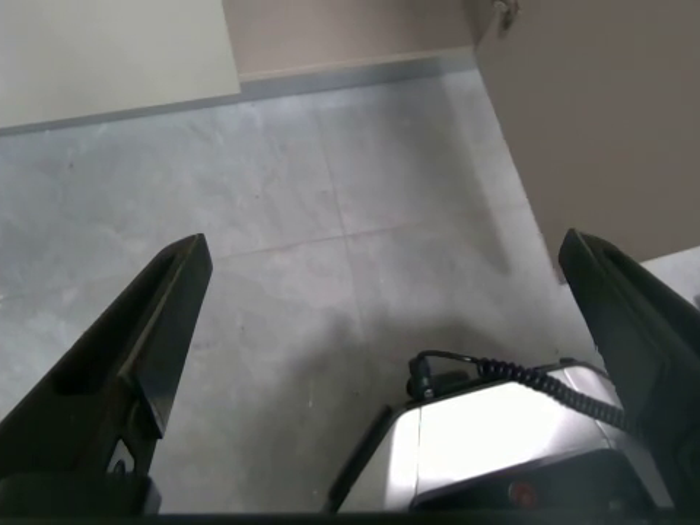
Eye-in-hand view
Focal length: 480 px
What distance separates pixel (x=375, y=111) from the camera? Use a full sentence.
By my estimate, pixel (x=375, y=111) is 88.1 centimetres from the camera.

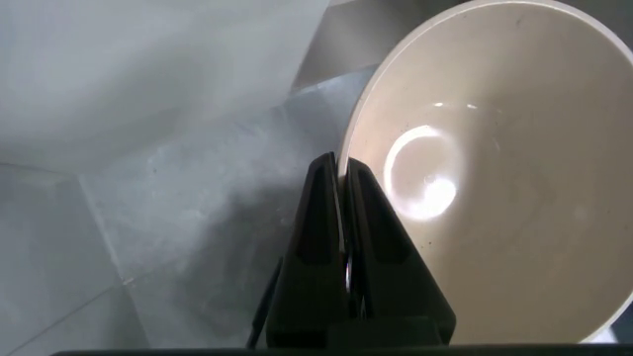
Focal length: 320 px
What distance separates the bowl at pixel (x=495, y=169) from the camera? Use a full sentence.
By my estimate, the bowl at pixel (x=495, y=169) is 17.6 centimetres from the camera.

